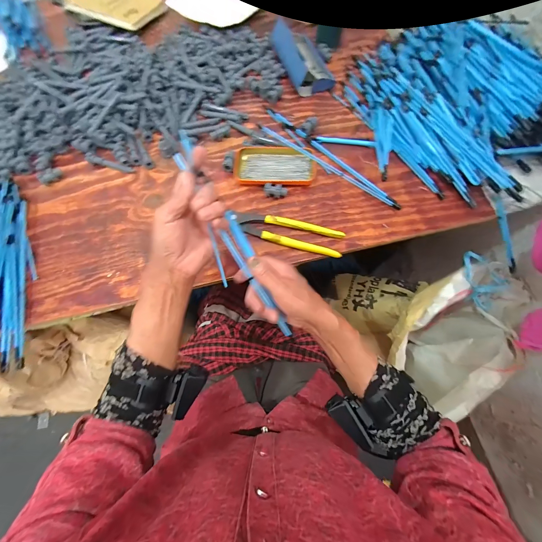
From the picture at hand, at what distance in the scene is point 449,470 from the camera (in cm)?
25.3

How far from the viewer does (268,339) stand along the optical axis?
22.76 inches

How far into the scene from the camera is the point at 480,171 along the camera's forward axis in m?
0.45

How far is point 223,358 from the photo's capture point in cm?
56.4

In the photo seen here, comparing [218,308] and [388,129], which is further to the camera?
[218,308]

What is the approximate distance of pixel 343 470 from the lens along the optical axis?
280 millimetres

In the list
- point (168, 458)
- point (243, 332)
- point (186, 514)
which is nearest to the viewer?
point (186, 514)

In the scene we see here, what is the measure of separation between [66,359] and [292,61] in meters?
1.02

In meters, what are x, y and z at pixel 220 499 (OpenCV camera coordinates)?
(-0.043, 0.192, 0.218)

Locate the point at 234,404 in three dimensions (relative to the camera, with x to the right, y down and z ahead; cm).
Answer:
(-7.7, 27.9, 54.5)

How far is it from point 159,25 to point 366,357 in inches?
36.90

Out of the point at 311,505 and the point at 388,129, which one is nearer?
the point at 311,505

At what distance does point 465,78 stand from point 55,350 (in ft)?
3.88

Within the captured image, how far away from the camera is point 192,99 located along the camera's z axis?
0.54 m

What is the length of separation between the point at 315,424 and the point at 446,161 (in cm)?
54.0

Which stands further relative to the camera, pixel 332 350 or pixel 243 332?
pixel 243 332

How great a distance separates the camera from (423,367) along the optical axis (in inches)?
24.48

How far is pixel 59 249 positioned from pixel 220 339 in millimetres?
349

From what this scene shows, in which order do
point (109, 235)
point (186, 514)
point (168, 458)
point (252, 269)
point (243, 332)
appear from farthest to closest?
point (243, 332) > point (109, 235) > point (252, 269) > point (168, 458) > point (186, 514)

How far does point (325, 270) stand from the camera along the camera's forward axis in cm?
104.1

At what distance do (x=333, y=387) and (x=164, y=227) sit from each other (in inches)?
17.87

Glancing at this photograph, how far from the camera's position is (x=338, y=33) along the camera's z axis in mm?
622

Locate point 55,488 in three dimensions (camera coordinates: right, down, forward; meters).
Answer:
(-0.182, 0.184, 0.220)
